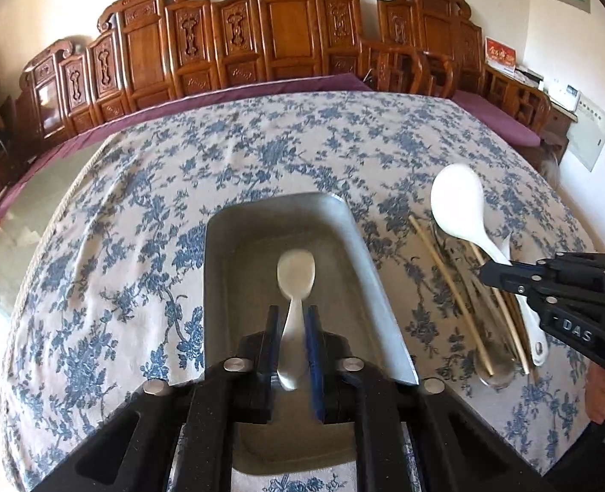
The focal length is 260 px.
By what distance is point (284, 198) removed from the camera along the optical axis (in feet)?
0.768

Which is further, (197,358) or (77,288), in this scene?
(77,288)

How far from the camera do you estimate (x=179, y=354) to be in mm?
191

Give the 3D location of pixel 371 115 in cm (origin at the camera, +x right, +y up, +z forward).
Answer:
(14.5, 27.0, 48.5)

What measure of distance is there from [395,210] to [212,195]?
0.229 metres

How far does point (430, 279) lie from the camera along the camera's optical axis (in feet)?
0.772

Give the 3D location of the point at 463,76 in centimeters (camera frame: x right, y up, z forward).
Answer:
(93.5, 97.3, 106.8)

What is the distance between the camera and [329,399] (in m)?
0.068

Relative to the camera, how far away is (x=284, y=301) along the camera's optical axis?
224mm

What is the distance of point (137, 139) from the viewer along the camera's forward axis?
461mm

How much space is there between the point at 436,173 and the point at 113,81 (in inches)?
57.50

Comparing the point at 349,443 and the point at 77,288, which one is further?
the point at 77,288

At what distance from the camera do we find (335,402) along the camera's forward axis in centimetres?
6.7

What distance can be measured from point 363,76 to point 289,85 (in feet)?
1.210

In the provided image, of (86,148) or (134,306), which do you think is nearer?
(134,306)

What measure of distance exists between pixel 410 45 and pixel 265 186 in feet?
4.330

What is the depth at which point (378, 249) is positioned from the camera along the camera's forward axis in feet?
0.850

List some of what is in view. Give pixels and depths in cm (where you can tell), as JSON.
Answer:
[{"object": "small white spoon", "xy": [295, 268]}, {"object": "ladle", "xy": [459, 201], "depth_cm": 16.7}, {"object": "grey metal tray", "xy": [344, 271], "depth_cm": 24.2}]
